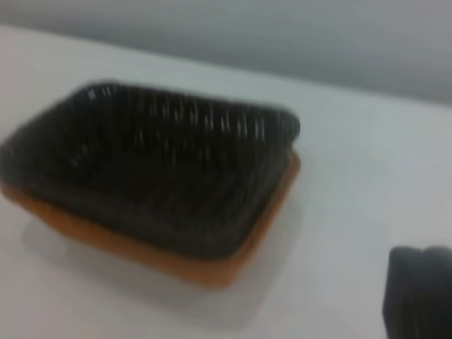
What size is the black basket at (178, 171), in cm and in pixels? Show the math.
Physical size ≈ 29.5 cm
Opposite edges: (0, 146), (274, 189)
Size in the image = √((274 − 0)² + (189 − 146)²) = 277 px
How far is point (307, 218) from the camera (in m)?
0.568
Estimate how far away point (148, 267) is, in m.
0.530
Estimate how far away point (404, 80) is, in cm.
78.3
